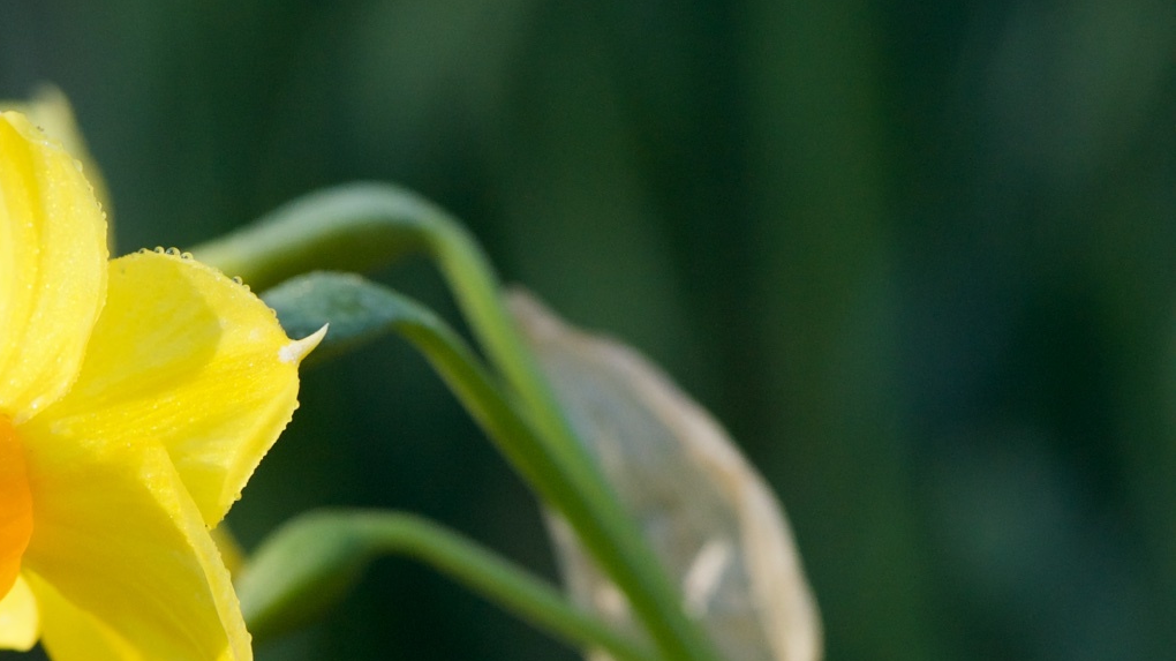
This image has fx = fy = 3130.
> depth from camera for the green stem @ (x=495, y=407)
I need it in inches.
6.5
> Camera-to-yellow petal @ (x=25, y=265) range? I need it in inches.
6.0
